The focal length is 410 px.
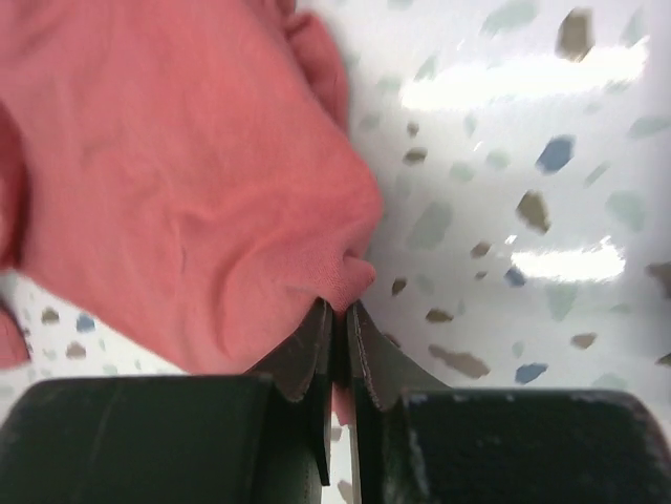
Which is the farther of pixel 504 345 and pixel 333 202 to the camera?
pixel 504 345

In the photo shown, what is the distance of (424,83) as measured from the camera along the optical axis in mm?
185

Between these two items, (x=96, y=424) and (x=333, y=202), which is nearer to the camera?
(x=96, y=424)

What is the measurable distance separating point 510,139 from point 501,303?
0.076m

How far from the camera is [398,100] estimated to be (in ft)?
0.621

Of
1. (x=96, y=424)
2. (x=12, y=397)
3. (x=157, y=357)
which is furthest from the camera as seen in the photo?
(x=12, y=397)

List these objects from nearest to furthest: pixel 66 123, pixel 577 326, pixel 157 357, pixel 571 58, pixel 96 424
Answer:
pixel 96 424
pixel 571 58
pixel 577 326
pixel 66 123
pixel 157 357

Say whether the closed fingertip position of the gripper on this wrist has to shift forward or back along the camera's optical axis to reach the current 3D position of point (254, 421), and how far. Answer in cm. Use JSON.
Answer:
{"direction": "back", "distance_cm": 11.2}

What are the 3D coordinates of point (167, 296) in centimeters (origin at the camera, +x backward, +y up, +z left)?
(-23.0, -2.1, 9.9)

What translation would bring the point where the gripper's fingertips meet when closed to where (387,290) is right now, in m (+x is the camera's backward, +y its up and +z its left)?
(-0.063, 0.002, -0.024)

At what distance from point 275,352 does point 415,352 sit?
13.7cm

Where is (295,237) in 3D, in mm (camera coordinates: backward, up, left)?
(-183, 9, 22)

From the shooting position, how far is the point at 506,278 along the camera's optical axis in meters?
0.194

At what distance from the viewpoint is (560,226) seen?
18.2cm

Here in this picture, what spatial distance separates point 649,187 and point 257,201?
0.169m

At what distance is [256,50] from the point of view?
0.184 m

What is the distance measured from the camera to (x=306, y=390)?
69mm

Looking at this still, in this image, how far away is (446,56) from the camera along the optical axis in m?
0.180

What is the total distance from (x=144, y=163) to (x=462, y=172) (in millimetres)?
166

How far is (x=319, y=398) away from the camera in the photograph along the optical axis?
82mm

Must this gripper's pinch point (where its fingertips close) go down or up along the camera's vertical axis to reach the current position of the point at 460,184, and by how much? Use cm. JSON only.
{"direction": "up", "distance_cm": 5.2}

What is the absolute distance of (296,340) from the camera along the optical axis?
0.332 feet

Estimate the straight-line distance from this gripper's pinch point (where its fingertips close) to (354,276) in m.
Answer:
0.017

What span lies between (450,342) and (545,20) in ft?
0.488

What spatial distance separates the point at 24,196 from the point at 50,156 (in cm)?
3.8

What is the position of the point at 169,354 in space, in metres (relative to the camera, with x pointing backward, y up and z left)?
(-0.246, -0.057, 0.105)

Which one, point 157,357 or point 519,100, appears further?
point 157,357
